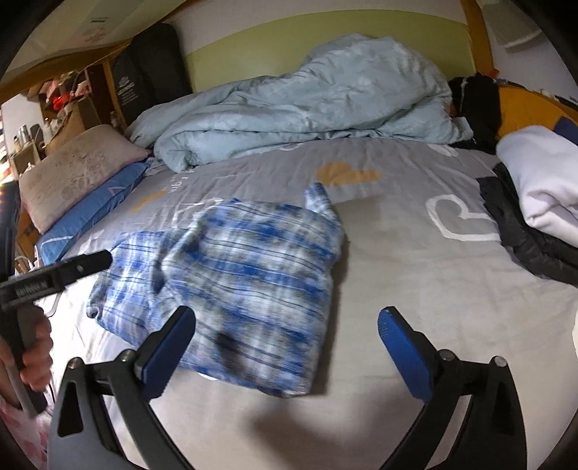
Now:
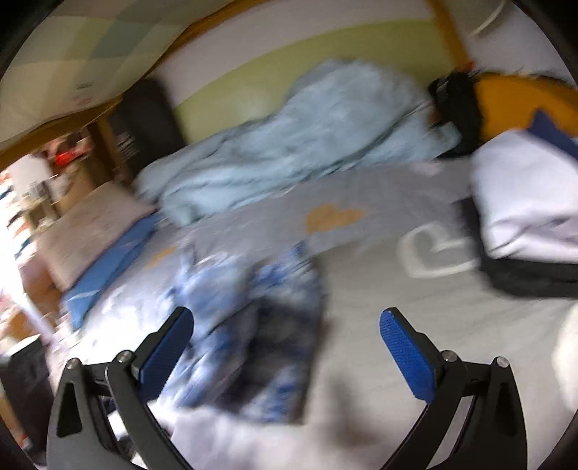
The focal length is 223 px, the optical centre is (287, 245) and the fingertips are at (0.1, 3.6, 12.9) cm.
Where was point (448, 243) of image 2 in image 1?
[472, 214]
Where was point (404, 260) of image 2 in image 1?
[431, 221]
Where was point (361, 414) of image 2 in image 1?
[381, 386]
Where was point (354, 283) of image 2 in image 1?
[379, 235]
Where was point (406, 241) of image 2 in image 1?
[431, 204]
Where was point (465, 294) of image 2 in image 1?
[493, 261]
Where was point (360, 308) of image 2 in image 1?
[385, 261]
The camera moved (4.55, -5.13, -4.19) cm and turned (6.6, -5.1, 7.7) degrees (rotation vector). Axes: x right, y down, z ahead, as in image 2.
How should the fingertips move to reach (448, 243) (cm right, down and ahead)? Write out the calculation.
Match in image 1: (472, 214)
Lens distortion: too large to triangulate
Estimated depth ≈ 25.7 cm
Right of the camera ≈ 23.0 cm
Down from the camera ≈ -0.3 cm
Offset = (right, down, depth) - fingertips = (23.0, -0.3, 25.7) - (0.1, 3.6, 12.9) = (22.9, -3.9, 12.8) cm
Between the fingers? no
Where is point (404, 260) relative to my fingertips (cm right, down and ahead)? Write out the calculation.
Match in image 1: (431, 221)
Lens distortion: too large to triangulate
Estimated depth ≈ 27.6 cm
Right of the camera ≈ 16.1 cm
Down from the camera ≈ 2.2 cm
Offset = (right, down, depth) - fingertips = (16.1, 2.2, 27.6) - (0.1, 3.6, 12.9) = (16.0, -1.4, 14.7) cm
Between the fingers? no
